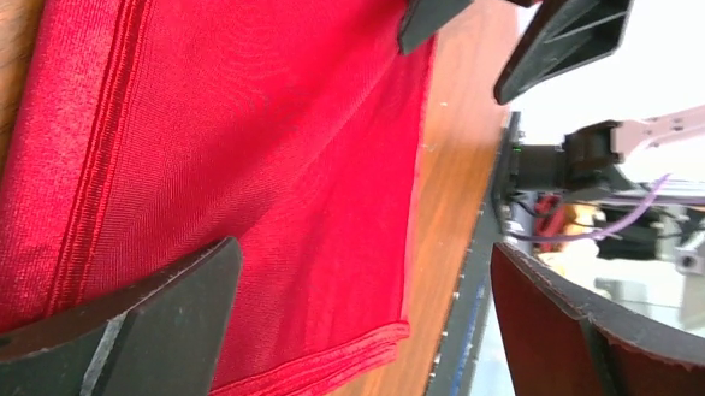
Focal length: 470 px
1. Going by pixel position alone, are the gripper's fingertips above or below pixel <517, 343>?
above
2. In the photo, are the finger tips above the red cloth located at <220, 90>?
no
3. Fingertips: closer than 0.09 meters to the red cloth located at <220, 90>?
yes
